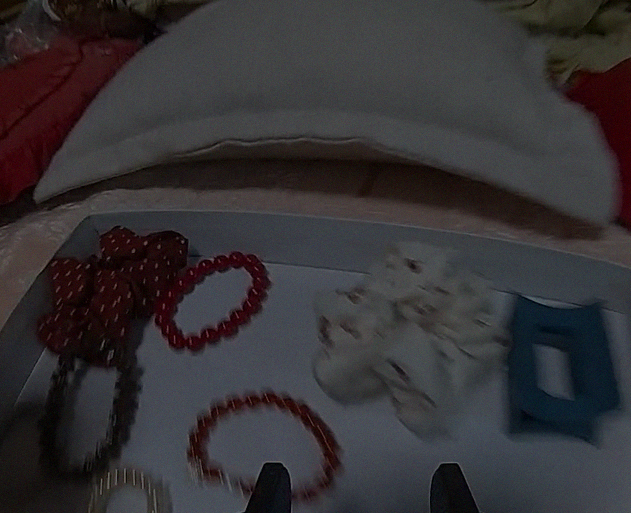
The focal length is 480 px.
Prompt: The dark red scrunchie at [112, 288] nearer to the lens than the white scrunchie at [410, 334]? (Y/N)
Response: N.

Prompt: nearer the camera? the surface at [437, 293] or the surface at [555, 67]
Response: The surface at [437, 293].

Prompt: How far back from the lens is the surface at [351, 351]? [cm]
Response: 18.2 cm.

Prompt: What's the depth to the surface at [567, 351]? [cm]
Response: 19.4 cm.

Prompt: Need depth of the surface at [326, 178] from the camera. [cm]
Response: 33.9 cm.

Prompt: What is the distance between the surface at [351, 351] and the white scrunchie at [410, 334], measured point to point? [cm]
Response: 2.5 cm.

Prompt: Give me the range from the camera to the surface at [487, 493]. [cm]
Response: 16.7 cm.

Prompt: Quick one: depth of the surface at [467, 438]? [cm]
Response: 18.6 cm.

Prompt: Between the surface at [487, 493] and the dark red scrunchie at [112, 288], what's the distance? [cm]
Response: 21.0 cm.

